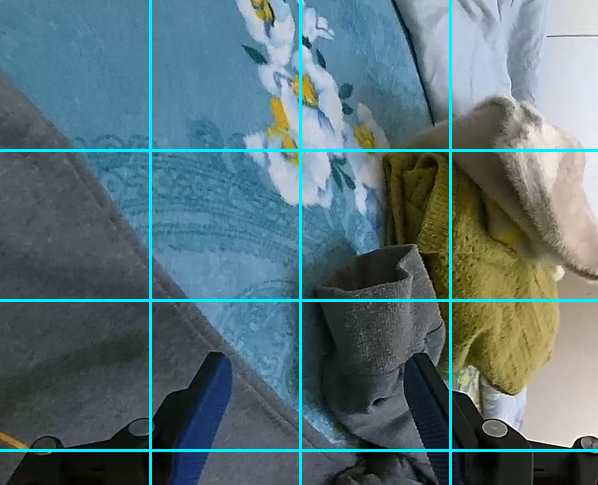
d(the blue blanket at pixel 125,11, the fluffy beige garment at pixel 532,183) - 267 mm.
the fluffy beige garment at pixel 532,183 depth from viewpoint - 208 mm.
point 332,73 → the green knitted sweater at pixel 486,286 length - 218 mm.
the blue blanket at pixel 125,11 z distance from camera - 123 mm.
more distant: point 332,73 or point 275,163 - Point 332,73.
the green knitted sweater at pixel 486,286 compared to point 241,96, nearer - Point 241,96.
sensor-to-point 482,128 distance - 226 mm.
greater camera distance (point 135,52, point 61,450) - Point 135,52.
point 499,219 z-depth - 265 mm.
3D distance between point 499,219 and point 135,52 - 285 mm.
